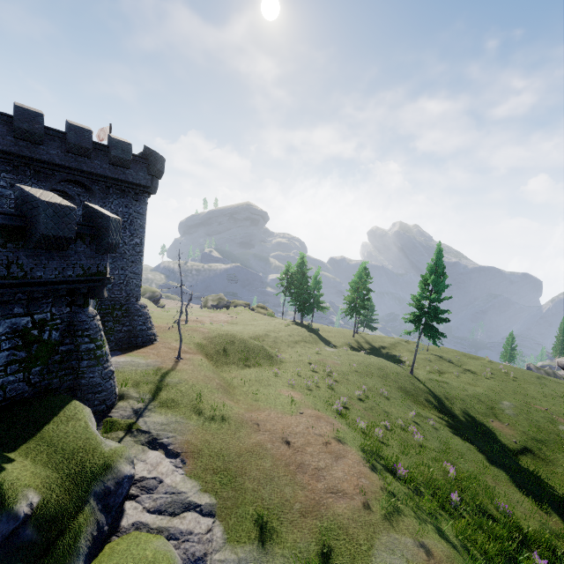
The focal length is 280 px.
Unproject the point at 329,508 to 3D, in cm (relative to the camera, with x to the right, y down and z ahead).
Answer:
(179, 863, 1072)

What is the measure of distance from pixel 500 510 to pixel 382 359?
2042 centimetres

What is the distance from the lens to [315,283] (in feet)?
157

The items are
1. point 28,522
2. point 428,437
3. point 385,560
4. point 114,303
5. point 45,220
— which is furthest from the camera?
point 114,303

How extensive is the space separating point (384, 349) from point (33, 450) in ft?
147

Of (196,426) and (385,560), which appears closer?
(385,560)

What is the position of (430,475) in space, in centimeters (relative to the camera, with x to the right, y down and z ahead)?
(847, 1103, 1608)

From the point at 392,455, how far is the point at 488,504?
506 centimetres

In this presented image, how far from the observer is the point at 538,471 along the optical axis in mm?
21891

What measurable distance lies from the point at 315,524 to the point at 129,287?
20.8 m

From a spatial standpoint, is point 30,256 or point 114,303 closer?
point 30,256

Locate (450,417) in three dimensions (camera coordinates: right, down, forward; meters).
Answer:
(15.57, 12.48, 26.02)

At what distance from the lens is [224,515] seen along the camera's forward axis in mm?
10445

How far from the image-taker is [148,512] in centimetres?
1009

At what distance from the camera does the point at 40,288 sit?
11.5 meters

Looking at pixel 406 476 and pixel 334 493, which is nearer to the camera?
pixel 334 493

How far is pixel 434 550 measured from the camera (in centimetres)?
947

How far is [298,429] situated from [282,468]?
9.86 ft

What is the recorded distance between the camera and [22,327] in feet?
37.4

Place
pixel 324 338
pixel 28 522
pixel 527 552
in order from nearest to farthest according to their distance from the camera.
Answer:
1. pixel 28 522
2. pixel 527 552
3. pixel 324 338

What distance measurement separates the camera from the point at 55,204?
35.5 ft

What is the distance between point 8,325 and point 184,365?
1099 cm

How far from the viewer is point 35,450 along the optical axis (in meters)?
9.89
